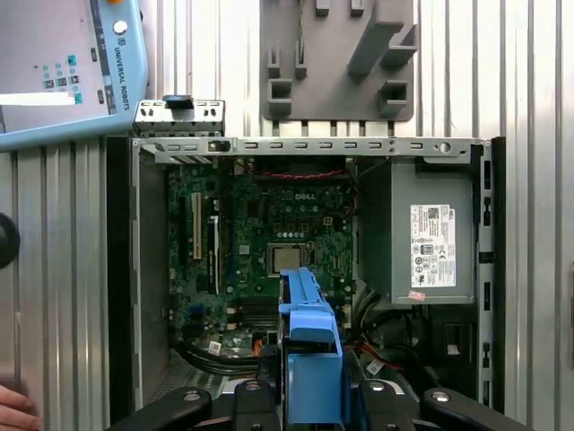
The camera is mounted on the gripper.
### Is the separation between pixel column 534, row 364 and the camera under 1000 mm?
Yep.

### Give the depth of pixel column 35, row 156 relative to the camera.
Close to 479 mm.

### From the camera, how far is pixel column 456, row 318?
Maybe 347 mm.

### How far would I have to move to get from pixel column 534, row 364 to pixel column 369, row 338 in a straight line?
I'd say 248 mm.

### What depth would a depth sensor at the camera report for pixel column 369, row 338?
Roughly 466 mm from the viewpoint.

